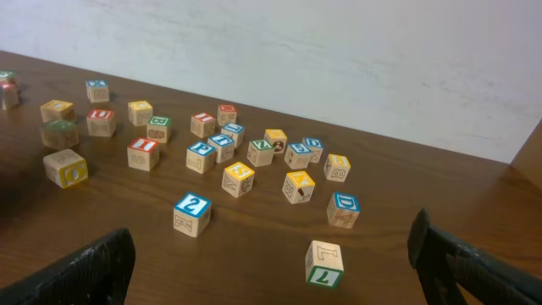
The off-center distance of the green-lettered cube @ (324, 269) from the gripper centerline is 5.3 cm right.
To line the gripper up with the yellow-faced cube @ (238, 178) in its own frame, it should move 3.9 cm left and 10.2 cm down.
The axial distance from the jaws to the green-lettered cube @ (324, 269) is 11.8 cm.
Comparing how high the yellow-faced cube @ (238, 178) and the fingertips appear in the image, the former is higher.
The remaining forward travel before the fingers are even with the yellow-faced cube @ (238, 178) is 22.6 cm.
